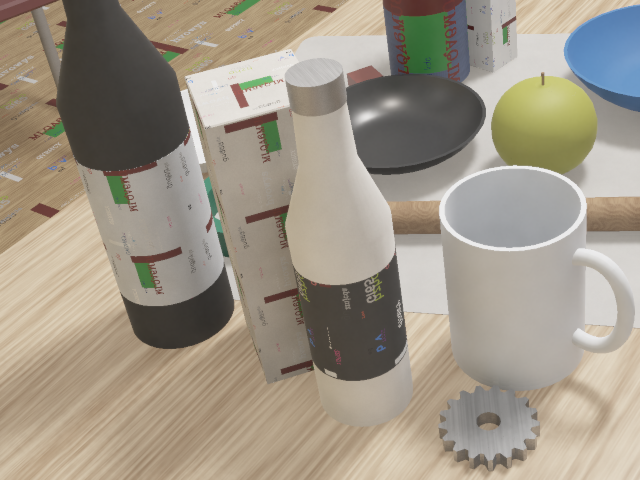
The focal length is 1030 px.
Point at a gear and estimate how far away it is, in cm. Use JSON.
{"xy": [496, 441], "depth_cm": 60.0}
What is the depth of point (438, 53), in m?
0.917
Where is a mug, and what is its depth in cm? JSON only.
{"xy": [527, 287], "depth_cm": 59.1}
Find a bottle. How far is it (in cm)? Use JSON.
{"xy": [344, 258], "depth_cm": 55.7}
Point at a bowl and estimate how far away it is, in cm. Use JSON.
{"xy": [412, 121], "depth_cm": 90.7}
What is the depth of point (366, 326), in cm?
58.9
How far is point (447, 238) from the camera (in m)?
0.604
